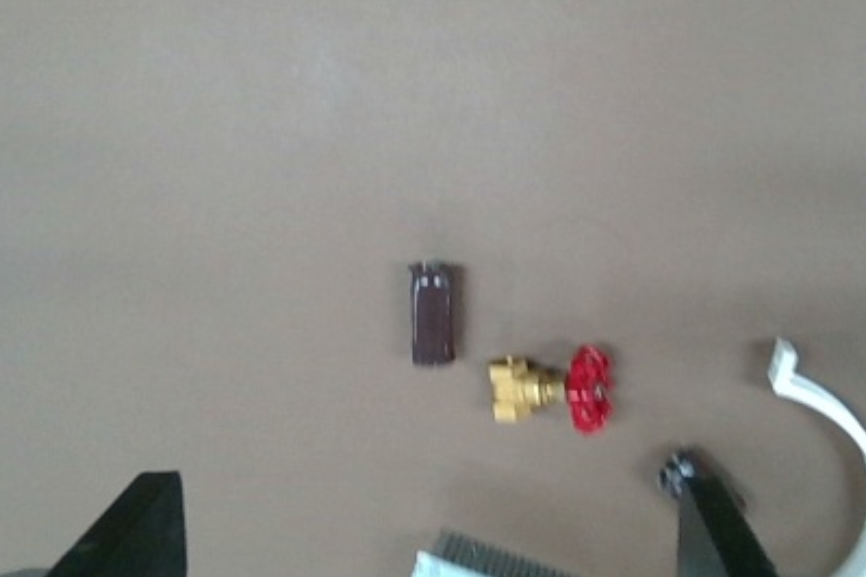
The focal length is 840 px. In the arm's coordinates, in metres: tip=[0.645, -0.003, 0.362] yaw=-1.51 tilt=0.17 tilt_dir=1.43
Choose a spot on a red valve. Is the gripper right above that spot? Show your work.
Red valve: pixel (591, 369)
Where the gripper would land: (564, 270)
Offset right in the image ~ 0.017 m
Offset up in the image ~ -0.053 m
Image right, in the arm's axes = (cos(yaw), sin(yaw)) = (cos(-1.51), sin(-1.51)) = (0.061, -0.998)
Image up, in the arm's axes = (-sin(yaw), cos(yaw)) = (0.998, 0.061)
Move = offset right * image right + offset up * image up = 0.017 * (0.061, -0.998) + (-0.053) * (0.998, 0.061) = (-0.052, -0.020) m
Target = tip + move = (0.645, -0.003) + (-0.052, -0.020) = (0.593, -0.023) m
Length of the move = sqrt((-0.052)**2 + (-0.020)**2) = 0.056 m
Lined up (within 0.02 m)? 0.056 >= 0.02, so no
